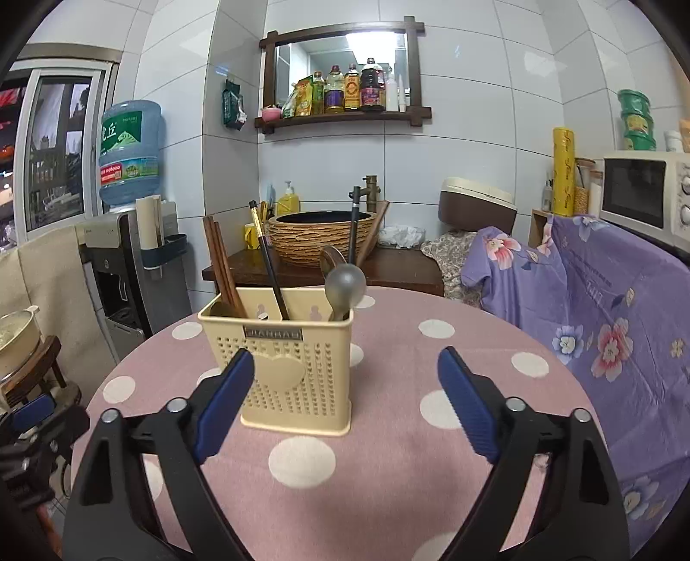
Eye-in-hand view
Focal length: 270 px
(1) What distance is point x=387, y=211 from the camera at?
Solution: about 110.9 centimetres
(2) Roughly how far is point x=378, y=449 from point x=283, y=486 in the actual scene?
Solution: about 11.0 centimetres
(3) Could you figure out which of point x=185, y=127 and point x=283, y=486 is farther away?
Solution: point x=185, y=127
